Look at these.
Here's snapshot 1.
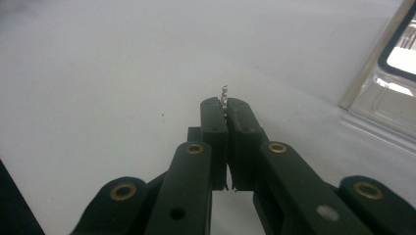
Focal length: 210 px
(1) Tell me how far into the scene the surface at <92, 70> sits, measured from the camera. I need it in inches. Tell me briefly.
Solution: Roughly 8.1 inches.
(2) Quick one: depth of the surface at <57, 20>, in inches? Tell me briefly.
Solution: Estimated at 10.7 inches.
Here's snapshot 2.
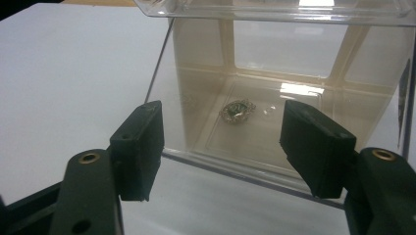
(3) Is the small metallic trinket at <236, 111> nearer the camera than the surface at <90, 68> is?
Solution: Yes.
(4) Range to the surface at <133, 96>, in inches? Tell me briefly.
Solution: About 10.5 inches.
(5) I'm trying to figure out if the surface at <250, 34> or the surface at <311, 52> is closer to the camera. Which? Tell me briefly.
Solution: It's the surface at <311, 52>.
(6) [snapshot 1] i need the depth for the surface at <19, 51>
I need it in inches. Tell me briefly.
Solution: The depth is 9.4 inches.
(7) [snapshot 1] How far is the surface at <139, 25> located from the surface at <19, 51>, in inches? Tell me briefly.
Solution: approx 5.5 inches
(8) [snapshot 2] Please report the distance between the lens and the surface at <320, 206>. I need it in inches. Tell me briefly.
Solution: It's 6.2 inches away.
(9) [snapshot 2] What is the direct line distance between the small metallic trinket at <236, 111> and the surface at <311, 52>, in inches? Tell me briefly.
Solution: Roughly 6.0 inches in a straight line.
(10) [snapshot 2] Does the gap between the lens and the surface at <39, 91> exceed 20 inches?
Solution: No.
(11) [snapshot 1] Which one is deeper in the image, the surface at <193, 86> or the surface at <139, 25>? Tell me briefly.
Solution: The surface at <139, 25> sits farther back.
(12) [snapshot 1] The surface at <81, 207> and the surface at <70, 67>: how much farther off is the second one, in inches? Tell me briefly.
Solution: I'd say 3.1 inches.
